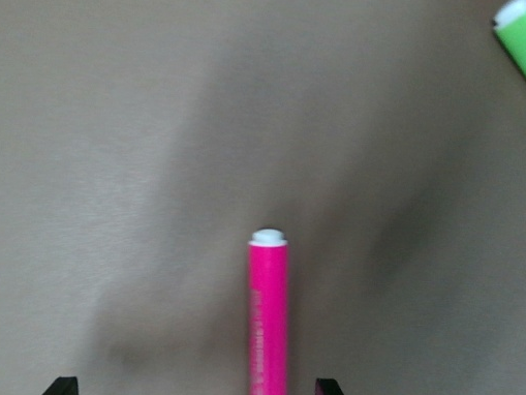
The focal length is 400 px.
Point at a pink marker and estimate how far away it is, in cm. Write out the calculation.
Location: (267, 244)
Edges: (250, 354), (286, 354)
Apparent size = 286 - 250 = 36 px
Actual size ≈ 1.5 cm
Depth = focal length · actual size / apparent size = 400 · 1.5 / 36 = 16.7 cm
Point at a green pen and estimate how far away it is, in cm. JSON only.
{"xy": [522, 27], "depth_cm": 15.6}
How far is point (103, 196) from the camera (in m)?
0.172
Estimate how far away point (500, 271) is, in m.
0.175
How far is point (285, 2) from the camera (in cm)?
16.4
